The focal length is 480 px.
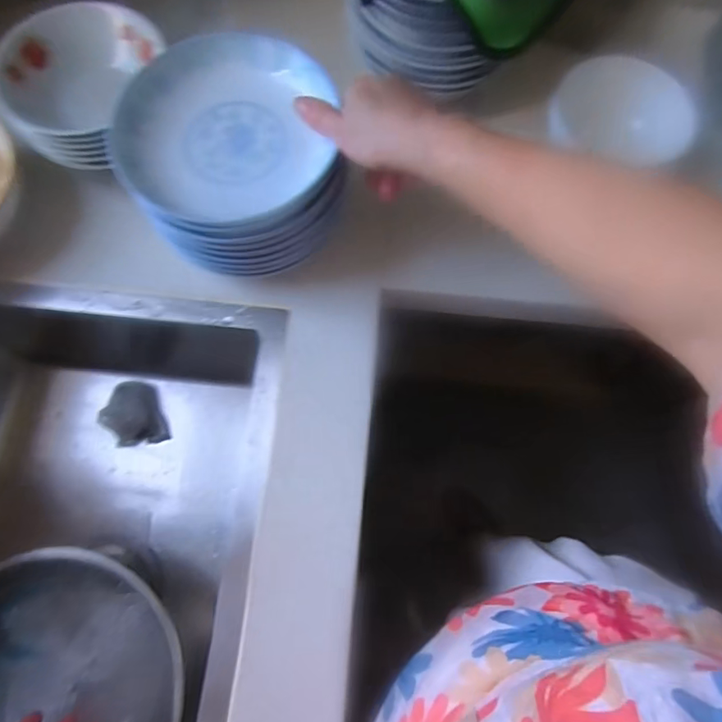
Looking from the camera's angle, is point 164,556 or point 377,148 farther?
point 164,556

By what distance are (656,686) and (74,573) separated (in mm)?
538

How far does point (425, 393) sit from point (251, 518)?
63.1 centimetres

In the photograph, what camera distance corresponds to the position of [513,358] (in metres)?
0.95

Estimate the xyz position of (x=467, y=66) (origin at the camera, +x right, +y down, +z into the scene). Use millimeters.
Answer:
(104, -287, 464)

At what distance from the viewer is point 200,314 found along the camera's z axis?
448 mm

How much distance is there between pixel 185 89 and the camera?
39.4 cm

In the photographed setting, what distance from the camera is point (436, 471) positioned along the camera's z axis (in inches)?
39.68

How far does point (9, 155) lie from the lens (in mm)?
432

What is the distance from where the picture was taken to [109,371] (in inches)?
24.80

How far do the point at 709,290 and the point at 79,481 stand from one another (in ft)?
2.15

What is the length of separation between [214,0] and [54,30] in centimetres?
19.8

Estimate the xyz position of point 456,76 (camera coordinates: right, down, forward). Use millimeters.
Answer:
(95, -281, 471)

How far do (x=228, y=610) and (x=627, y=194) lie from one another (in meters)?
0.40

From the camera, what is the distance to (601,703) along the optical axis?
0.17 meters

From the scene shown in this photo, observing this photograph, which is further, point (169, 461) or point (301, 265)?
point (169, 461)

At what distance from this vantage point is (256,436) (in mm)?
421

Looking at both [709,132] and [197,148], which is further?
[709,132]

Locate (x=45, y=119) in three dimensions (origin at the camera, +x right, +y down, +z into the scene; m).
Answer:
(-0.280, -0.215, 0.423)

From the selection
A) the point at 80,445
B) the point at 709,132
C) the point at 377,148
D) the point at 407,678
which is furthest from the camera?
the point at 80,445

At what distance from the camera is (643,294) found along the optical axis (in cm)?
23.3

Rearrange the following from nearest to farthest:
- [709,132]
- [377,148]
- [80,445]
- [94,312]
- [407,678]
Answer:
[377,148] → [407,678] → [94,312] → [709,132] → [80,445]

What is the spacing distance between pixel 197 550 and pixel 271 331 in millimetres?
290
